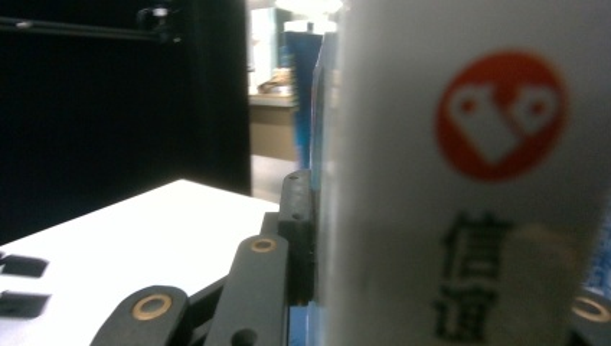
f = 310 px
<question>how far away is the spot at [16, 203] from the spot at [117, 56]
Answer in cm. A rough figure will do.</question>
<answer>68 centimeters</answer>
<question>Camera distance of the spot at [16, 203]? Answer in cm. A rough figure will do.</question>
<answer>110 centimeters</answer>
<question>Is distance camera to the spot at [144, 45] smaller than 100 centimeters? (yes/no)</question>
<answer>no</answer>
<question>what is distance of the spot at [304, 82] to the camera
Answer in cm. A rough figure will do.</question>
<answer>27 centimeters</answer>
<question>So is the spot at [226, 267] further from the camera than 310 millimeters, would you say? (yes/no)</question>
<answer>yes</answer>
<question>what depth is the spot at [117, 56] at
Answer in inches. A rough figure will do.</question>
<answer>52 inches</answer>
